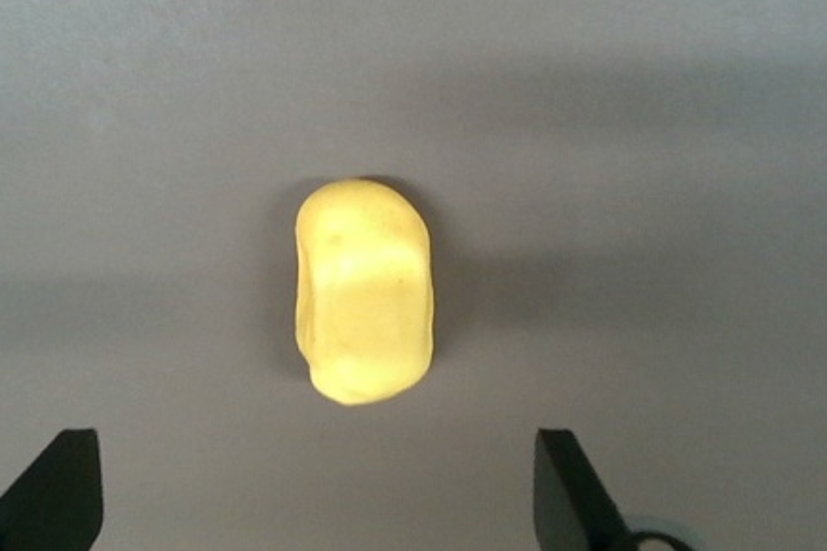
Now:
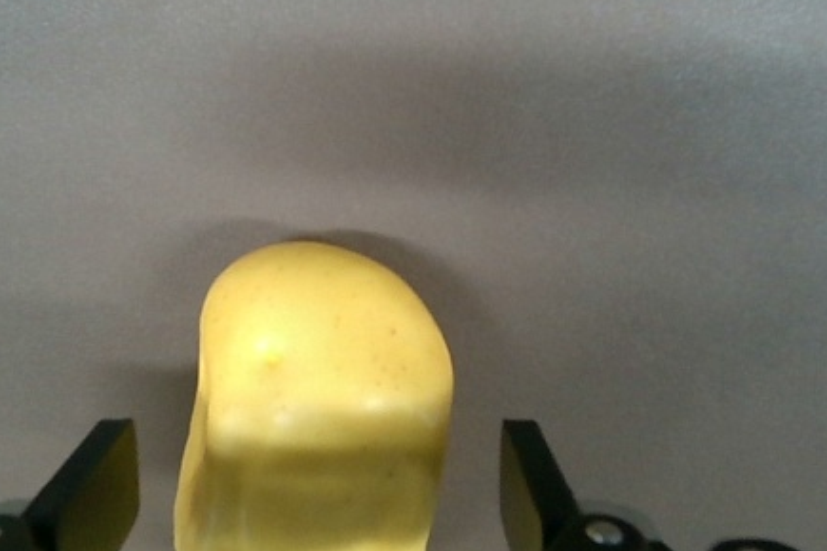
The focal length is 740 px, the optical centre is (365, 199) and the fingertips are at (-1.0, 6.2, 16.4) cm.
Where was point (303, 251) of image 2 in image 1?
[351, 184]
